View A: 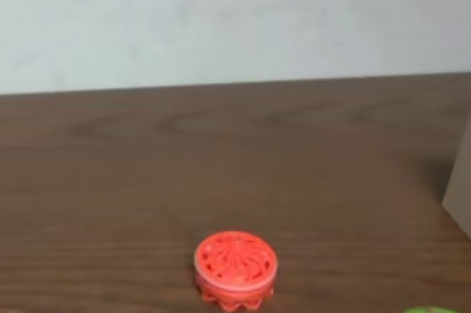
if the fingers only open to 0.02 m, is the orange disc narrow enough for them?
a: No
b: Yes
a

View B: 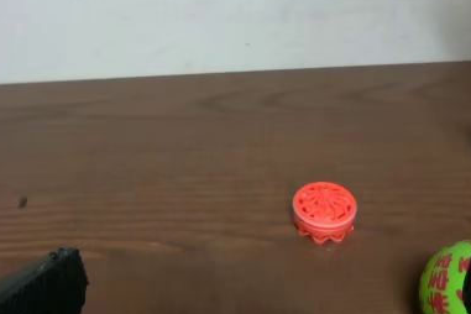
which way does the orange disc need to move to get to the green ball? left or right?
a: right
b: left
a

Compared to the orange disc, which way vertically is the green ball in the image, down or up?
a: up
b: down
b

